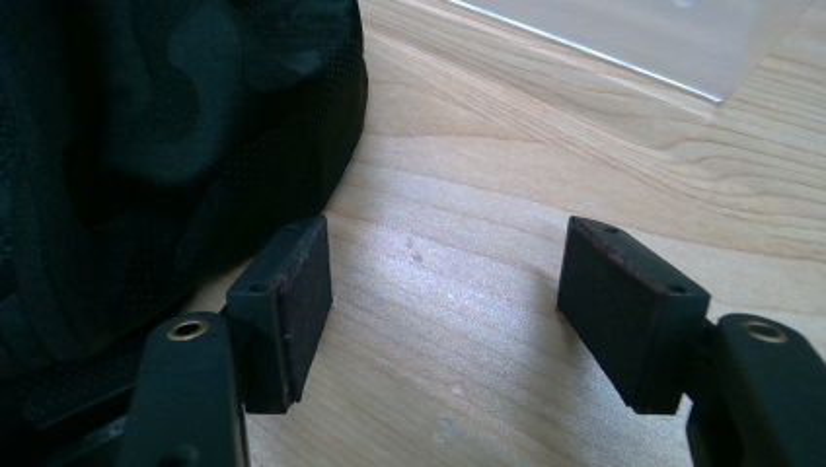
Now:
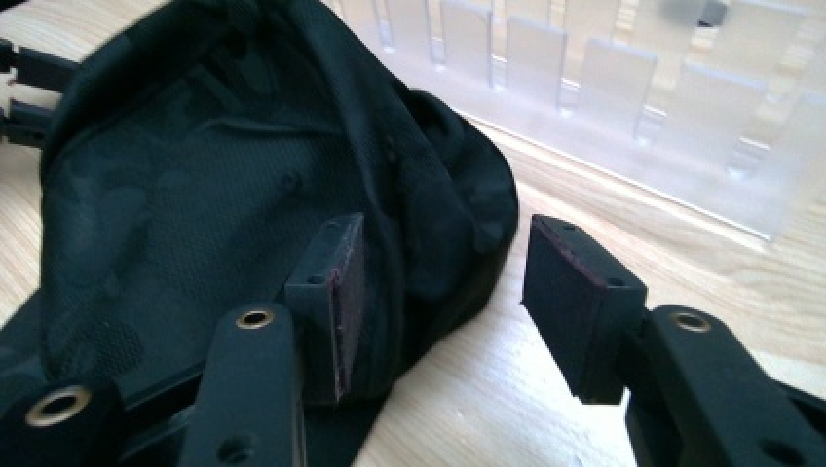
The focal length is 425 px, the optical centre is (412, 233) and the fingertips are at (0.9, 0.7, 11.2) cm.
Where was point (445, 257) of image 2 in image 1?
[204, 108]
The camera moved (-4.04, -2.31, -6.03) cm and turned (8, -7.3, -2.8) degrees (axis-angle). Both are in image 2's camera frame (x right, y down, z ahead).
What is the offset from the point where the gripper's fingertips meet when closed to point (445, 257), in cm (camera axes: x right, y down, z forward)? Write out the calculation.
In image 1: (204, 108)
Lens distortion: small
With the camera's turn undone = (204, 108) rotated by (-8, 7.3, 2.8) degrees = (277, 167)
Shift in x = 277 − 445 = -168 px
Pixels from centre = 277 − 412 = -135 px
Depth = (focal length × move right − pixels from centre × move ahead) ÷ shift = (425 × (-4.04) − (-135) × (-6.03)) ÷ (-168) = (-1717 − 814.05) ÷ (-168) = -2531.05 ÷ (-168) = 15.1 cm
Right of the camera = (x − centre x) × depth ÷ focal length = (445 − 412) × 15.1 ÷ 425 = 1.2 cm
Down from the camera = (y − centre y) × depth ÷ focal length = (257 − 233) × 15.1 ÷ 425 = 0.9 cm
Offset = (right, down, depth) − fingertips = (1.2, 0.9, 15.1) − (0.9, 0.7, 11.2) = (0.3, 0.2, 3.9) cm
If I closed now, would that point be between the fingertips? no
